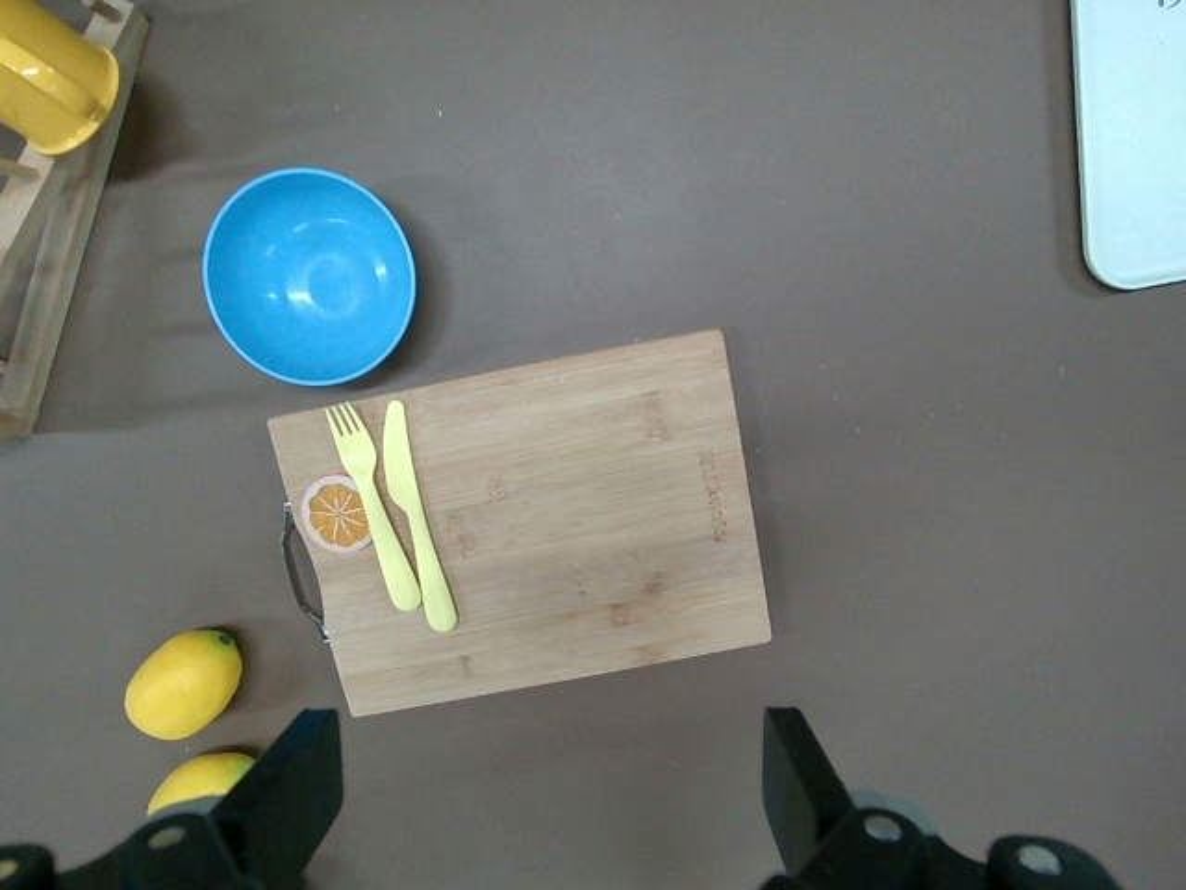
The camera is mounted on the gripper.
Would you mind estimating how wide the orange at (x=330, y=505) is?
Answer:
4.5 centimetres
